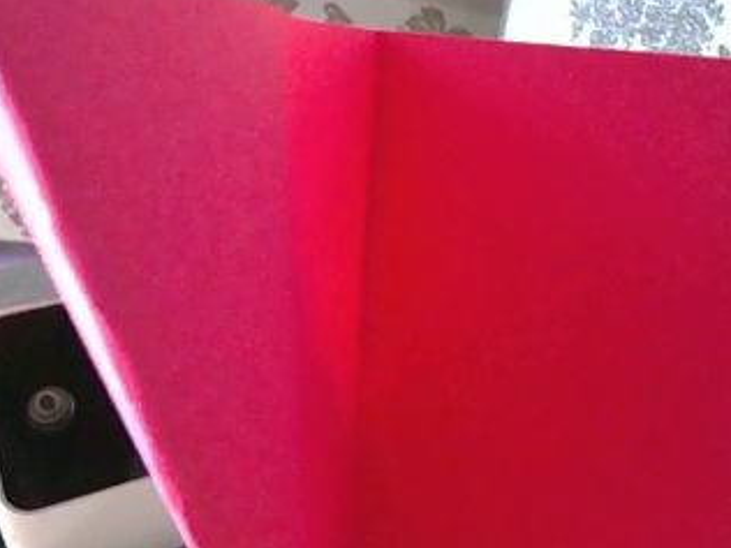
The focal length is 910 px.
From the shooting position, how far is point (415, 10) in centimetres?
68.8

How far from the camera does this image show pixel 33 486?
16.9cm

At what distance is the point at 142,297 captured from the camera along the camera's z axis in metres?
0.06

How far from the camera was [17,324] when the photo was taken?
16.0 cm

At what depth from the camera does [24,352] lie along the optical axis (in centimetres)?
16.2

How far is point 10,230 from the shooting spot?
2.096ft

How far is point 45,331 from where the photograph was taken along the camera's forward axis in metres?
0.16

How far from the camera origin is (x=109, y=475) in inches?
6.94
